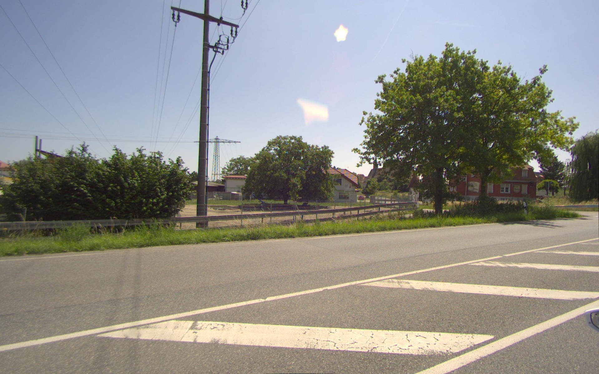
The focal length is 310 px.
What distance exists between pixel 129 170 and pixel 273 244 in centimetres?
1093

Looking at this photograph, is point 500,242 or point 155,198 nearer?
point 500,242

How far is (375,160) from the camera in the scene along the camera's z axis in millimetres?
26193

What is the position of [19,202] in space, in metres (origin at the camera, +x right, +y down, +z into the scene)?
(-12.57, 0.58, 13.69)

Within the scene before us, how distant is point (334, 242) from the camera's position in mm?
9025

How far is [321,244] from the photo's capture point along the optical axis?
8644 millimetres

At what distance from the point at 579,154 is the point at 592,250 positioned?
71.9 m

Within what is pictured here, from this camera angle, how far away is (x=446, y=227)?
42.6 feet

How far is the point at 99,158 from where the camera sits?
1585 centimetres

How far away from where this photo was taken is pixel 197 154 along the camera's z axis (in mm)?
18577

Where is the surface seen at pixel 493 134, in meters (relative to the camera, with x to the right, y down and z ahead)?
(12.97, -3.57, 20.84)

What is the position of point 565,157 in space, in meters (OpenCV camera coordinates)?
(56.29, -6.56, 65.49)

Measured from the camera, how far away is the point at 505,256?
7364mm

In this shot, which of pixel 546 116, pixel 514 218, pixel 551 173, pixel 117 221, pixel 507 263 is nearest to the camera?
pixel 507 263

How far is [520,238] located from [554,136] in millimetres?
20879

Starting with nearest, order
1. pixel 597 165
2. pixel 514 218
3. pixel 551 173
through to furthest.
pixel 514 218
pixel 597 165
pixel 551 173

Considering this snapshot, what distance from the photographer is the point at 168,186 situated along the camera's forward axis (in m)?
17.2

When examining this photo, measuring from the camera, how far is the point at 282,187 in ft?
151

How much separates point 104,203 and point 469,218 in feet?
59.2

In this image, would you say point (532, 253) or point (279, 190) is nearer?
point (532, 253)

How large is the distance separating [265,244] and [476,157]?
18.6 meters

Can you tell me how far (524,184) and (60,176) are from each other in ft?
279

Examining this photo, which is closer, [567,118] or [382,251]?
[382,251]
